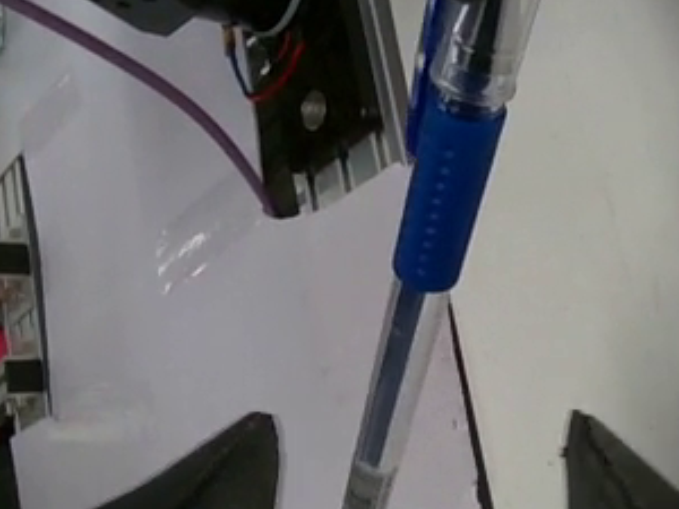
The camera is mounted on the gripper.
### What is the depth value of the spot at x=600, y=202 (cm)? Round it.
33

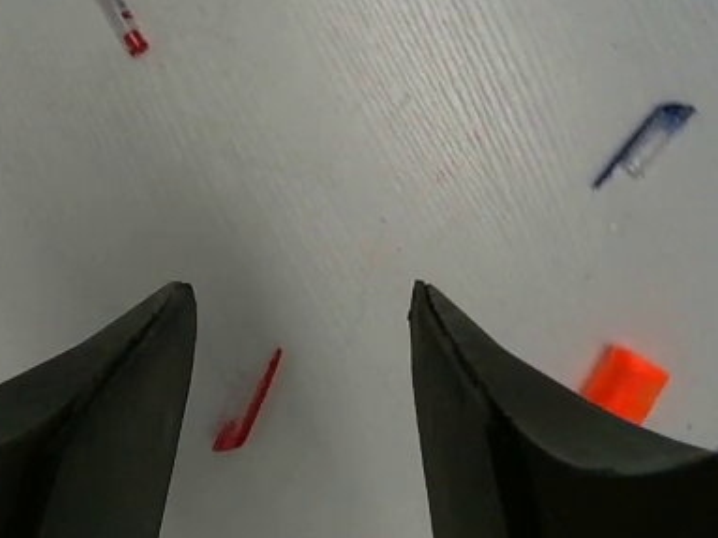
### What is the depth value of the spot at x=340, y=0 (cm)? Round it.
29

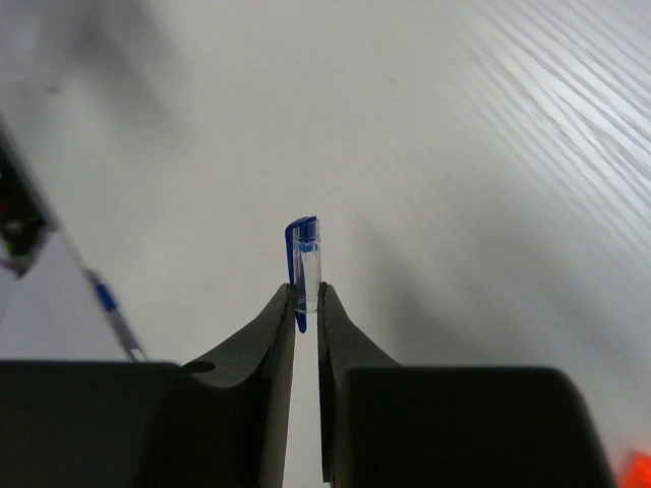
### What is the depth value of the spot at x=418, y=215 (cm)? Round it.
23

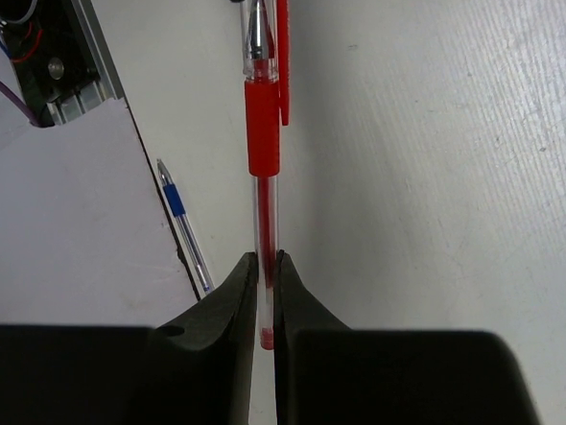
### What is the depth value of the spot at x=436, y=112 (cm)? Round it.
25

